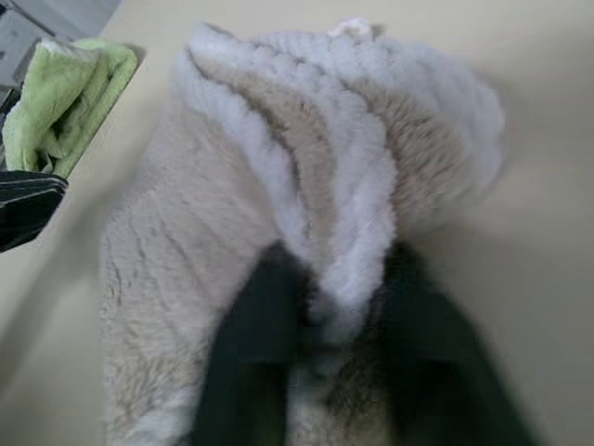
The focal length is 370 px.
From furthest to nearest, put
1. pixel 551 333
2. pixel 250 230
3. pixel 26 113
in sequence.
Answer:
pixel 26 113 → pixel 250 230 → pixel 551 333

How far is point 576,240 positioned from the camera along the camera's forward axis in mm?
73

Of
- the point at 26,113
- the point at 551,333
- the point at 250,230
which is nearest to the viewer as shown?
the point at 551,333

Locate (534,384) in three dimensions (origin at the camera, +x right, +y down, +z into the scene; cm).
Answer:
(4.5, 3.0, 6.8)

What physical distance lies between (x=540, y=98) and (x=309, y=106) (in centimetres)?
5.5

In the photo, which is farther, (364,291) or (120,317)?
(120,317)

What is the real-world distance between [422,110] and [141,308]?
0.310ft

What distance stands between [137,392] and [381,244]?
0.237 feet

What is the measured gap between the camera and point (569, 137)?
0.262 ft

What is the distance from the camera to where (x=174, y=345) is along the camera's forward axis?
3.80 inches

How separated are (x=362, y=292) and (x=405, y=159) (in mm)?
32

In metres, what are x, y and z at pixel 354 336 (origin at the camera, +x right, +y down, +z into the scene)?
(0.012, 0.022, 0.071)

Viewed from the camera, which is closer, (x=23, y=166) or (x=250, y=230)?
(x=250, y=230)

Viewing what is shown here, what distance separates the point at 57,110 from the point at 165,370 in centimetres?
32.3

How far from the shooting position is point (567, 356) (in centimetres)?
6.7

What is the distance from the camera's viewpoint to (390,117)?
87mm

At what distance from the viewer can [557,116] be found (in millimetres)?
83

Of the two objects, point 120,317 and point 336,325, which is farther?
point 120,317

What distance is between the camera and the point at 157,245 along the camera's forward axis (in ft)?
0.399

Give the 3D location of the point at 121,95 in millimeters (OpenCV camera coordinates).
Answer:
(-161, -119, 340)

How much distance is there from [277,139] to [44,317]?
244mm

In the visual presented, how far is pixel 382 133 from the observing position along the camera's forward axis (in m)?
0.084

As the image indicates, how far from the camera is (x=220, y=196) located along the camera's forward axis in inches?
4.46
